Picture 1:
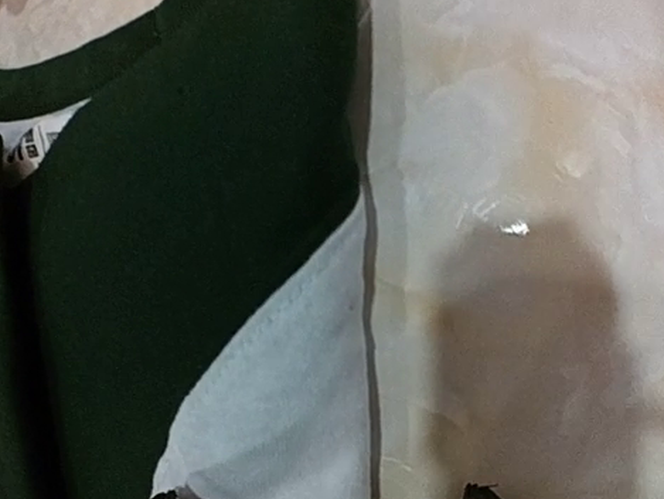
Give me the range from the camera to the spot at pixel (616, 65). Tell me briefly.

Close to 8.9 centimetres.

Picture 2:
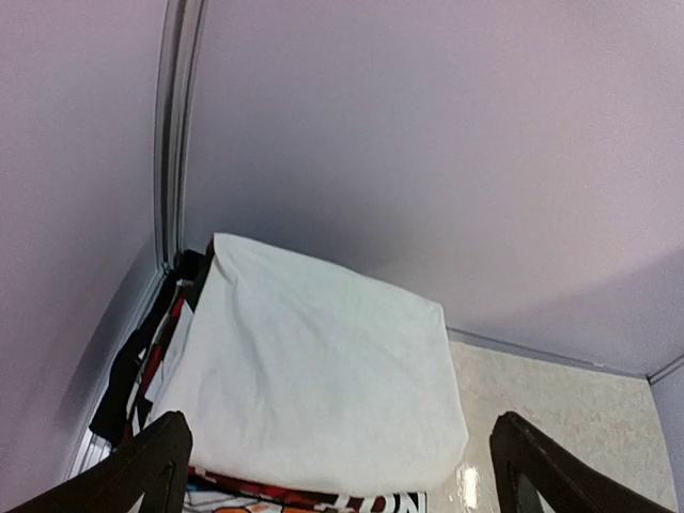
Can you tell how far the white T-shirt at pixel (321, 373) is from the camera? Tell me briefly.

Close to 27.7 centimetres.

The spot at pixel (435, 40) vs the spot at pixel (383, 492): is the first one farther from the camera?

yes

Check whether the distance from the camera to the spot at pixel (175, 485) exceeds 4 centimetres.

yes

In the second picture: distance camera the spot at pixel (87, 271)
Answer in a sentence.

It's roughly 29.1 centimetres from the lens.

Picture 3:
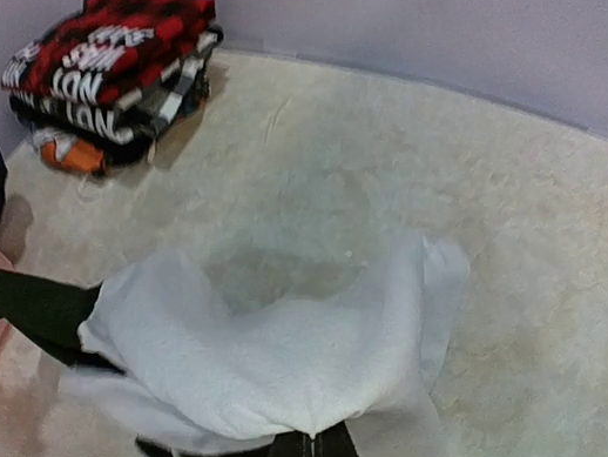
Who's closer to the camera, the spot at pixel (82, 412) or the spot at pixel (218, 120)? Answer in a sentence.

The spot at pixel (82, 412) is closer to the camera.

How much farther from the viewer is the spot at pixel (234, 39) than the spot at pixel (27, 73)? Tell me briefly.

Estimated 21.7 centimetres.

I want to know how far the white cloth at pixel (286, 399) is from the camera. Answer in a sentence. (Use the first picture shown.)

Its depth is about 8.9 centimetres.

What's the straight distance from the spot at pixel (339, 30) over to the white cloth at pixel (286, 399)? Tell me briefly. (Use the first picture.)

7.7 centimetres or so.

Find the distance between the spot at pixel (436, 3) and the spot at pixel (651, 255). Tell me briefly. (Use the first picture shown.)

Looks like 7.5 centimetres.

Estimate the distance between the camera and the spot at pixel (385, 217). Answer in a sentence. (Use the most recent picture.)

The camera is 42.2 centimetres from the spot at pixel (385, 217).

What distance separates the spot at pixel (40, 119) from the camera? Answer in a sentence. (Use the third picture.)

It's 47.4 centimetres away.

